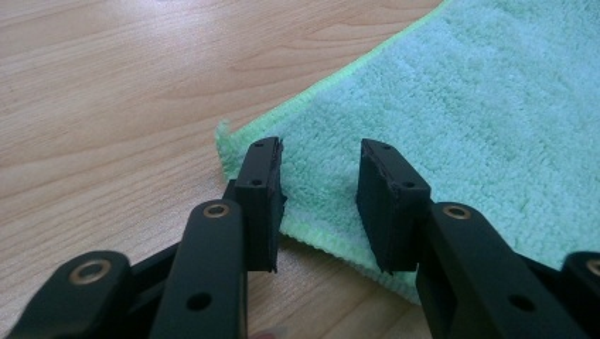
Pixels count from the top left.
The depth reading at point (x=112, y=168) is 0.109 metres.
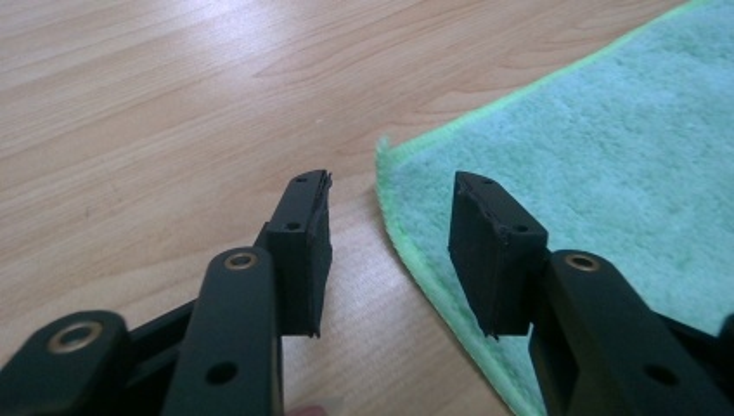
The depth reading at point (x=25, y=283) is 0.121 metres.
